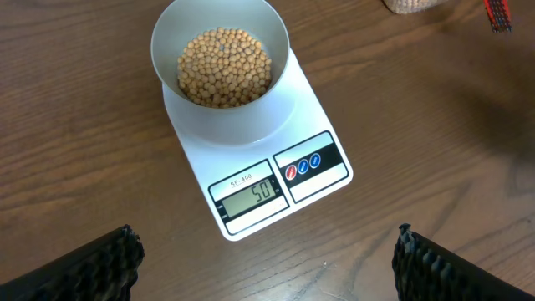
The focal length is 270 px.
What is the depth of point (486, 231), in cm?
31.0
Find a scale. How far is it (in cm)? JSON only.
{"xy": [201, 146], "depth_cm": 27.7}
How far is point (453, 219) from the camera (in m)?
0.309
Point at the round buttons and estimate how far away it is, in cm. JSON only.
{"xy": [303, 167], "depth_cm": 28.8}
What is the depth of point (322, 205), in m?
0.300
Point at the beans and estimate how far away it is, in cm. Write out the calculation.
Position in the image: (223, 68)
Opposite edges: (177, 67), (271, 67)
Size in the image = 271 − 177 = 94 px
Physical size ≈ 9.3 cm
Depth = focal length × physical size ÷ size in the image = 270 × 9.3 ÷ 94 = 26.7 cm
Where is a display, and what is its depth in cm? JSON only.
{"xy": [253, 192], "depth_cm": 27.8}
